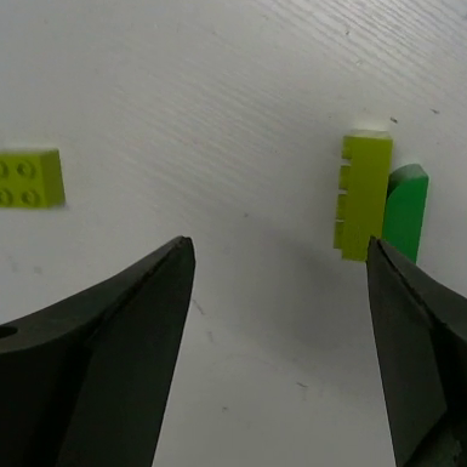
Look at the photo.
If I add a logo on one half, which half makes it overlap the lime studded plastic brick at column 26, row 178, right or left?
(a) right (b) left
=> b
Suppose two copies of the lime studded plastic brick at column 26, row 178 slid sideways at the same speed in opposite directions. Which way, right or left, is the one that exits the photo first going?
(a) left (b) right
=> a
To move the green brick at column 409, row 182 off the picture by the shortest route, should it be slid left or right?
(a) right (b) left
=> a
